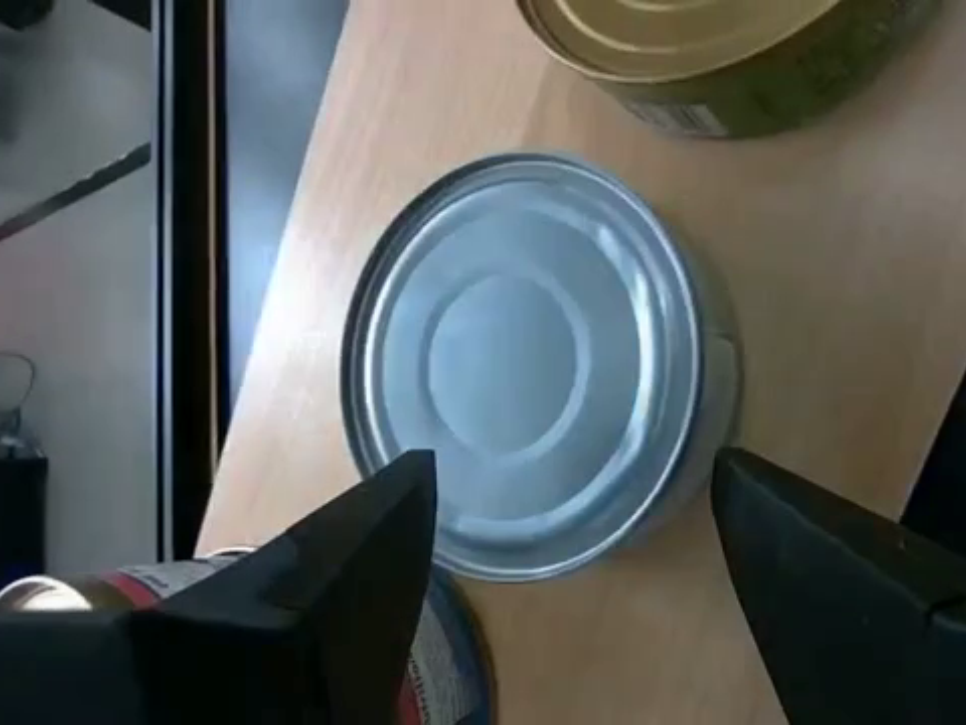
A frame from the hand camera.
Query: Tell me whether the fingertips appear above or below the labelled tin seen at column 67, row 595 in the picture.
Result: The fingertips appear above the labelled tin seen at column 67, row 595 in the picture.
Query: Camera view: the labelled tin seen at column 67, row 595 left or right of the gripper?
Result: Looks like left.
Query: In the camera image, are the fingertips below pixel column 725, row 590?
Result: No.
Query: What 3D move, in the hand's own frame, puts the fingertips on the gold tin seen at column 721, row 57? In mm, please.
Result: Shift 24 millimeters right, 68 millimeters up and 29 millimeters forward.
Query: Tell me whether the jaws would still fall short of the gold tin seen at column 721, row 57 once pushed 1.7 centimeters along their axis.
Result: yes
